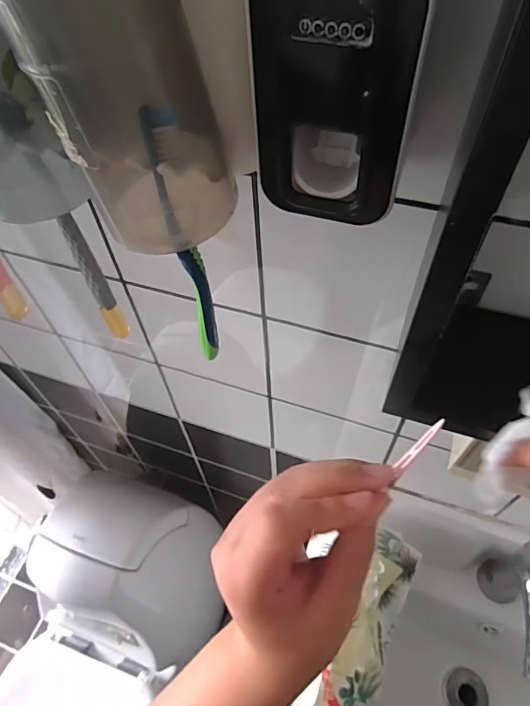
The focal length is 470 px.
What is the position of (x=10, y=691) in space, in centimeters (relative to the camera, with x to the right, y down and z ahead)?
(-49.7, 66.1, 91.7)

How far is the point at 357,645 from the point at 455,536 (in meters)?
0.196

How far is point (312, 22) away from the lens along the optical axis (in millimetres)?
170

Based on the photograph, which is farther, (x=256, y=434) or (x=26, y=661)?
(x=26, y=661)

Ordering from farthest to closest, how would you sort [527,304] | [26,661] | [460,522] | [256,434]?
1. [26,661]
2. [256,434]
3. [460,522]
4. [527,304]

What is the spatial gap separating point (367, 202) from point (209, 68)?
9.3 centimetres

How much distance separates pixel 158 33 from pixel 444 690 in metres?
0.813

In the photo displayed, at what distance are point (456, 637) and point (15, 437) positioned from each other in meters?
0.863

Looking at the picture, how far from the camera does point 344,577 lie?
0.227m

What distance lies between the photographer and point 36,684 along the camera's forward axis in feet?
3.063

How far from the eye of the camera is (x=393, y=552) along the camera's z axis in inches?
22.64

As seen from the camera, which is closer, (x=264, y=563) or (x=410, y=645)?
(x=264, y=563)

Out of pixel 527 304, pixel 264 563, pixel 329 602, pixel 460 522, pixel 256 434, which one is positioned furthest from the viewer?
pixel 256 434

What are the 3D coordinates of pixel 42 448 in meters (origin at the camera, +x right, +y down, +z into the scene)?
(-0.480, 0.206, 1.016)

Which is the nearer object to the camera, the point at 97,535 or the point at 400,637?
the point at 400,637

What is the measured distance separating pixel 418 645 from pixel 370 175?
27.31 inches

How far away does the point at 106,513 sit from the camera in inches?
30.58

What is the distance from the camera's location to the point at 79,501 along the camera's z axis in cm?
77.8

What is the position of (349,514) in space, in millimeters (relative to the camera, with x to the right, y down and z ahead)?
(39, 74, 216)

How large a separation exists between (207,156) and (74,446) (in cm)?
100.7

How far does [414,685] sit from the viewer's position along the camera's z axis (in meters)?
0.648

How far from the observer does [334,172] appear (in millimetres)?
236

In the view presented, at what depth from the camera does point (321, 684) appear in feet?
1.617
